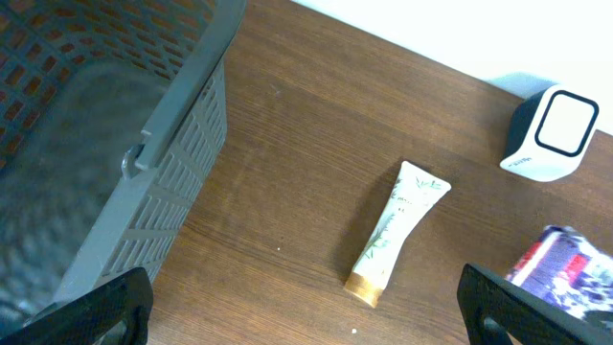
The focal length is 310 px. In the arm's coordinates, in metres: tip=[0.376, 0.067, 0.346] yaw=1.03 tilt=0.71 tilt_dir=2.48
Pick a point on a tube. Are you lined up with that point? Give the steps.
Tube: pixel (418, 191)
Where the gripper would land if it went straight down: (280, 259)
Error right in the picture ≈ 0.197 m
Error up in the picture ≈ 0.097 m
Picture right, in the arm's axes = (cos(yaw), sin(yaw)) = (cos(1.03), sin(1.03)) = (0.515, 0.857)
Picture up, in the arm's axes = (-sin(yaw), cos(yaw)) = (-0.857, 0.515)
Move = error right · picture right + error up · picture up = 0.197 · (0.515, 0.857) + 0.097 · (-0.857, 0.515) = (0.018, 0.219) m
New position = tip + move = (0.376, 0.067) + (0.018, 0.219) = (0.394, 0.286) m
Length of the move = √(0.018² + 0.219²) = 0.220 m
Lined up (within 0.02 m)? 0.220 ≥ 0.02, so no
